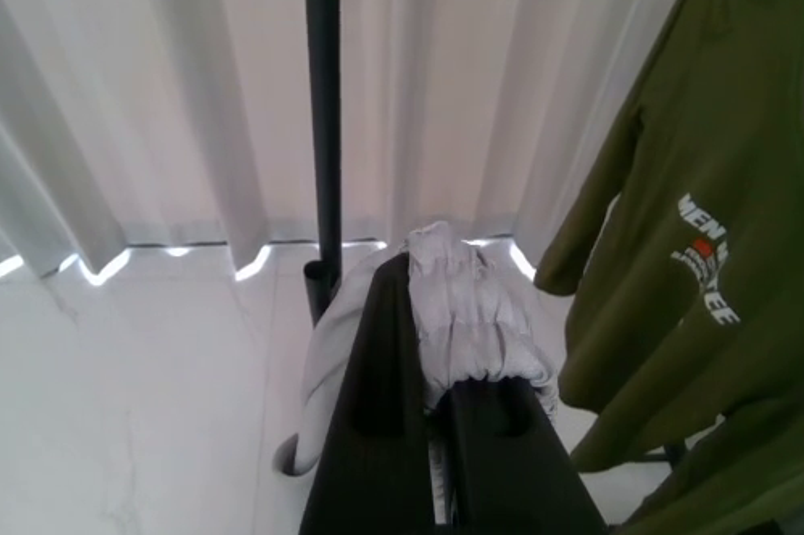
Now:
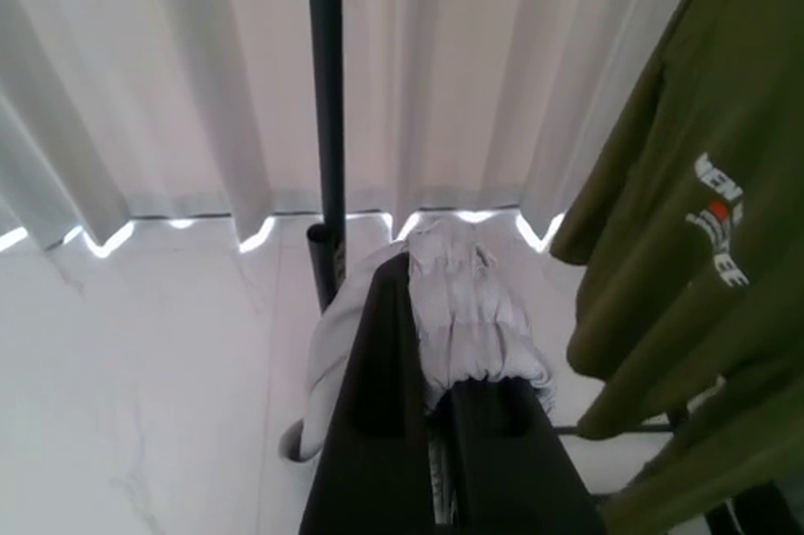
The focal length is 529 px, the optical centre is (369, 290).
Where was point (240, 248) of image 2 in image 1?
[236, 277]
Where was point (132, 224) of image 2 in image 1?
[128, 252]
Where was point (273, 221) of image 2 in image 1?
[269, 249]
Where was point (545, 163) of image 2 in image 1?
[537, 193]
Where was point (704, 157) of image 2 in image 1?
[687, 197]
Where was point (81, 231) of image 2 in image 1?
[77, 259]
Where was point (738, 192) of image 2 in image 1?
[722, 231]
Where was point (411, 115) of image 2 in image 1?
[405, 146]
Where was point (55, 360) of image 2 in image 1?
[48, 389]
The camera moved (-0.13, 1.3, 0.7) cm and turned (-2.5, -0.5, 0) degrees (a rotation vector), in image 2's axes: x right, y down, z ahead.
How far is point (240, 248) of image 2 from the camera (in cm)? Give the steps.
In image 1: (236, 277)
Lens distortion: small
Without the rotation = (236, 277) rotated by (2.5, 0.5, 0) degrees = (241, 254)
Parallax in y = 254 - 248 = 6 px, too small to triangulate
Depth by eye ~ 141.0 cm
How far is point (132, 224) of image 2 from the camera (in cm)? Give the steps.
In image 1: (128, 252)
Lens distortion: small
Without the rotation = (128, 252) rotated by (2.5, 0.5, 0) degrees = (133, 229)
Parallax in y = 229 - 224 = 5 px, too small to triangulate
Depth by eye ~ 144.6 cm
